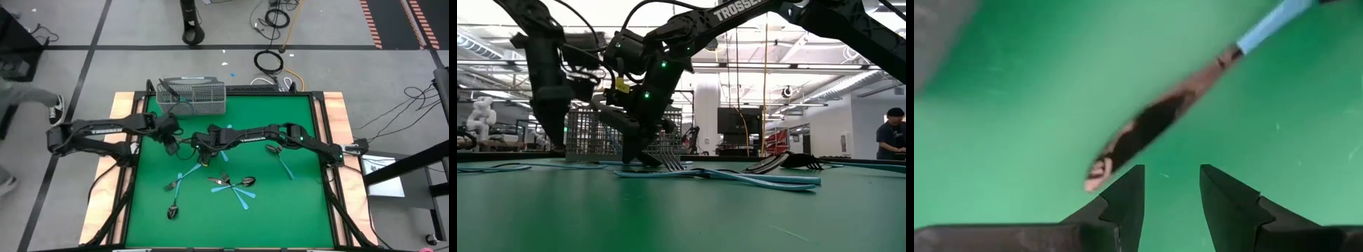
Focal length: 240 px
the utensil near (1159, 122) along-axis offset from the fingertips: 4.6 centimeters
vertical end effector jog to the utensil near (1159, 122) in wrist frame: up: 1.2 centimeters
the utensil near (1159, 122) left-right offset from the jaws: left: 0.7 centimeters
